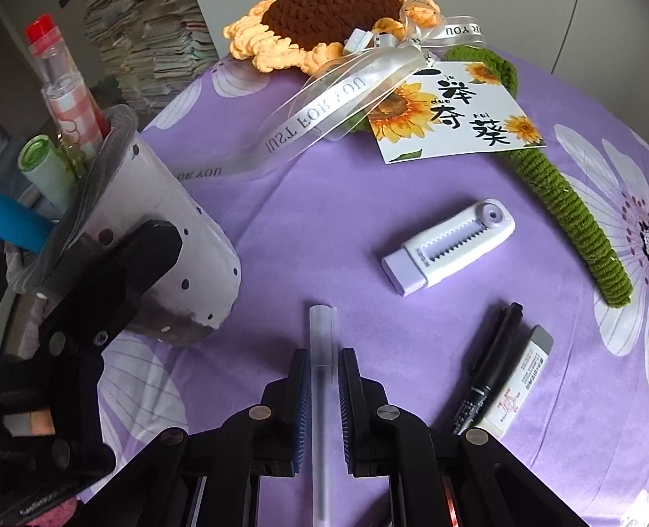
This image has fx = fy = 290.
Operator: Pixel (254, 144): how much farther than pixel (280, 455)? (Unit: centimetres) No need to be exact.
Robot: The camera's distance to pixel (254, 144) is greater than its distance to pixel (280, 455) by 11 centimetres.
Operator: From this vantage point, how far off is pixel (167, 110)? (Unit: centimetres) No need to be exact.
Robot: The picture puts pixel (167, 110) at a depth of 23 centimetres.
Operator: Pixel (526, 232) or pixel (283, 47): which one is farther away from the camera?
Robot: When pixel (526, 232) and pixel (283, 47) are compared by camera distance, the farther is pixel (283, 47).
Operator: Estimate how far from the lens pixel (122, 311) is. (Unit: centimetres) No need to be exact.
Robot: From the lens, pixel (122, 311) is about 7 centimetres away.
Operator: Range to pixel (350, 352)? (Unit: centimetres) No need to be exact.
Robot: The camera depth at pixel (350, 352) is 11 centimetres.
